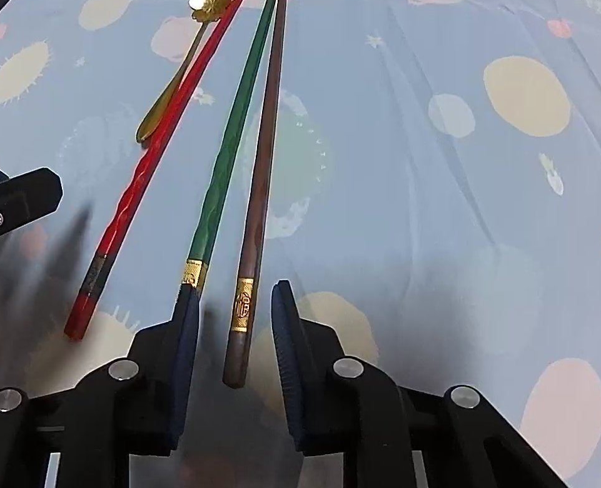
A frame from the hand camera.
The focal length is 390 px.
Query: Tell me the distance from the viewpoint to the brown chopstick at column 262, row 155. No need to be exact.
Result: about 0.16 m
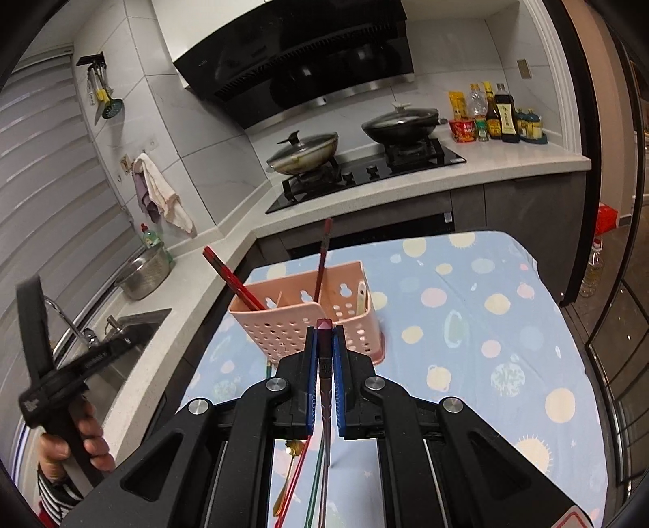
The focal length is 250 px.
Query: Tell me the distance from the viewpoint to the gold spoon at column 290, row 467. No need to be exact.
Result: about 0.25 m
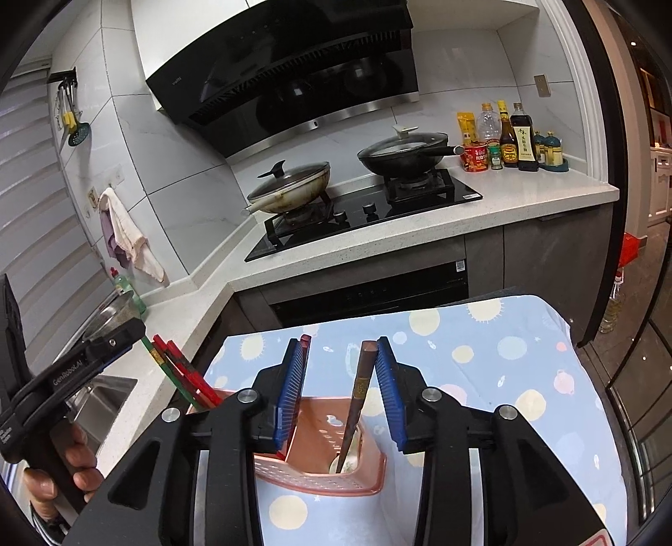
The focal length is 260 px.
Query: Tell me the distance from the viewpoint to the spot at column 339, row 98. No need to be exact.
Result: about 0.83 m
